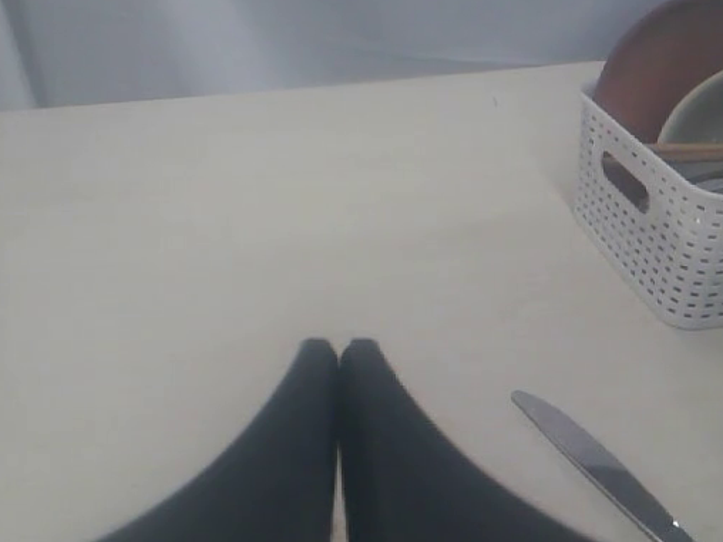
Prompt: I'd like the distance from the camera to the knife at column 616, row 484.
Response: 0.316 m from the camera.

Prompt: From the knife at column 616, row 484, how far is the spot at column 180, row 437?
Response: About 0.201 m apart.

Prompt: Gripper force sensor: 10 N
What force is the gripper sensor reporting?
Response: 10 N

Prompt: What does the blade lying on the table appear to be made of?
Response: Shiny metal

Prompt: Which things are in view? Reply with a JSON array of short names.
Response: ["table", "knife", "white basket", "reddish-brown dish", "pale dish", "gripper fingers"]

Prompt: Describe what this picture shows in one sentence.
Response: A dark two-fingered gripper reaches over a pale, mostly empty table with a metal knife at the lower right and a white perforated basket of dishes at the right edge.

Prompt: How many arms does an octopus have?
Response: Eight

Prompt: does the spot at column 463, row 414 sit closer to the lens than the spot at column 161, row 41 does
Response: Yes

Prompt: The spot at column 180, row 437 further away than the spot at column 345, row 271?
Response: No

